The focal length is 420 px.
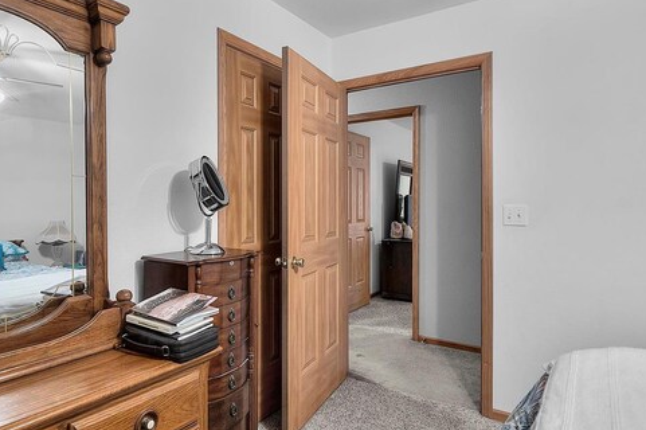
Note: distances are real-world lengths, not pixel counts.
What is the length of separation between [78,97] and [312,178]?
52.3 inches

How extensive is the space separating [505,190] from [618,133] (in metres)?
0.60

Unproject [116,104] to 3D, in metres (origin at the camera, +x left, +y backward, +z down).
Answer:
(0.83, -1.60, -0.44)

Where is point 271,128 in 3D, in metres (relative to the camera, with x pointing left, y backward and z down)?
(0.32, -2.54, -0.53)

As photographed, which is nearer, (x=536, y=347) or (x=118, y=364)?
(x=118, y=364)

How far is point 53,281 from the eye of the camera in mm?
1343

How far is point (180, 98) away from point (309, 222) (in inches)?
38.3

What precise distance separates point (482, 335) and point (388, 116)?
2373 millimetres

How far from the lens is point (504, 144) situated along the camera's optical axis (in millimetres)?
2578

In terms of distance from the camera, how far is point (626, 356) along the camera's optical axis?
1.60m

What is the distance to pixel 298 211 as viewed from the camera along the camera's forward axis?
2243 millimetres

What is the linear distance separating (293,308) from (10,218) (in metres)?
1.37

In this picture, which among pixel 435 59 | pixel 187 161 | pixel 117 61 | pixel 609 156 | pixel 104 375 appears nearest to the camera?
pixel 104 375

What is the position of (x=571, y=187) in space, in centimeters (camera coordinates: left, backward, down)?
(-135, -242, -15)

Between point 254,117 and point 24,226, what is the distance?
140 centimetres

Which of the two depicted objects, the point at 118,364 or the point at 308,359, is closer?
the point at 118,364

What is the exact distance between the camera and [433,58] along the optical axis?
277cm

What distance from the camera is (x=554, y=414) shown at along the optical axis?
1.23m

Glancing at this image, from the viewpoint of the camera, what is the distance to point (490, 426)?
2.50 meters

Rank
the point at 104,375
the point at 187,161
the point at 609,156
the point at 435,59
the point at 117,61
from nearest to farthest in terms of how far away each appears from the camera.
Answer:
the point at 104,375 → the point at 117,61 → the point at 187,161 → the point at 609,156 → the point at 435,59

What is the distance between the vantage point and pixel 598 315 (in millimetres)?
2390

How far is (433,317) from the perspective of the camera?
13.2ft

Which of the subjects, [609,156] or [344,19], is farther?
[344,19]
